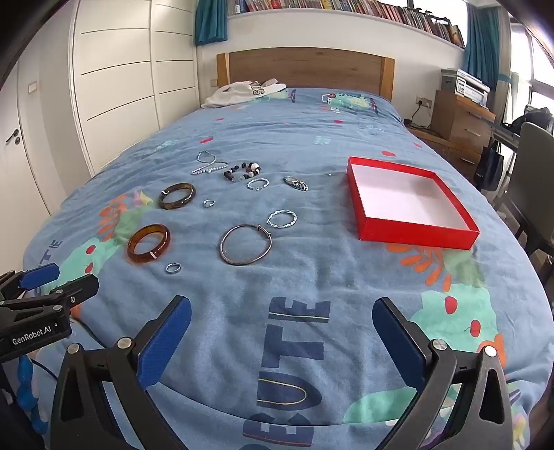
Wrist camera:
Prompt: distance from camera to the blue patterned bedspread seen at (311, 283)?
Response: 22.8 centimeters.

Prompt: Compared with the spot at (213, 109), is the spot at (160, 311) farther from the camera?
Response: No.

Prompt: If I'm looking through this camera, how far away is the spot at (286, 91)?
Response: 128.7 centimeters.

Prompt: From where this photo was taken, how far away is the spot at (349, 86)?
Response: 141.0 centimeters.

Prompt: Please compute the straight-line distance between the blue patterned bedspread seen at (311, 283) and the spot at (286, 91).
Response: 152.5 centimeters.

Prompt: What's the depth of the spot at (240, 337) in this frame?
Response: 18.9 centimeters.

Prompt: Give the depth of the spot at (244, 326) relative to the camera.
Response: 19.6 centimeters.

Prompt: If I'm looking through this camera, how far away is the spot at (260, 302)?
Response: 21.3 centimeters.

